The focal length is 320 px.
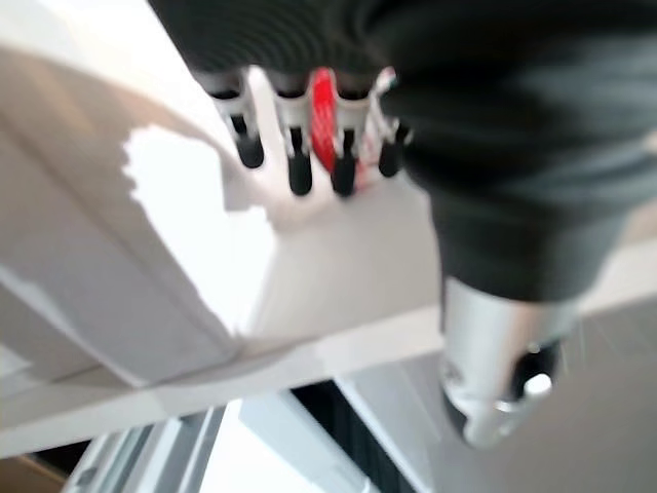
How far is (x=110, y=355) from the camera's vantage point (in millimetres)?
132

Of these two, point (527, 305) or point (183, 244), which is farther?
point (183, 244)

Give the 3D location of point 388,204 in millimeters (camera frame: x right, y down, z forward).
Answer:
(28, -32, 172)

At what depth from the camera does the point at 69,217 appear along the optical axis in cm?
9.5

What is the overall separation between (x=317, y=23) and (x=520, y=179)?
45 millimetres

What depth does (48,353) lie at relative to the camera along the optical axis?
0.163 meters

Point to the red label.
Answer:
[321,108]

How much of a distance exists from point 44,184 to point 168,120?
6.3 cm

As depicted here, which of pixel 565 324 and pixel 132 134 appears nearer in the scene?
pixel 565 324

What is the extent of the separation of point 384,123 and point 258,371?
148mm

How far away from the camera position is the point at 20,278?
107mm

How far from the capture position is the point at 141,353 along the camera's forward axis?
0.132 metres

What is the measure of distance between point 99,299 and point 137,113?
2.78 inches

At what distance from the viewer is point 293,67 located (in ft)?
0.238

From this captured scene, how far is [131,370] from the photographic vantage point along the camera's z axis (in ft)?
0.452

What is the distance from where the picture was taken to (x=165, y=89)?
5.64 inches

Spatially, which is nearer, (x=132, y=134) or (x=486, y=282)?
(x=486, y=282)

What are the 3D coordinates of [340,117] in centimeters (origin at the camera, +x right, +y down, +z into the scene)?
(0.2, -6.6, 14.4)
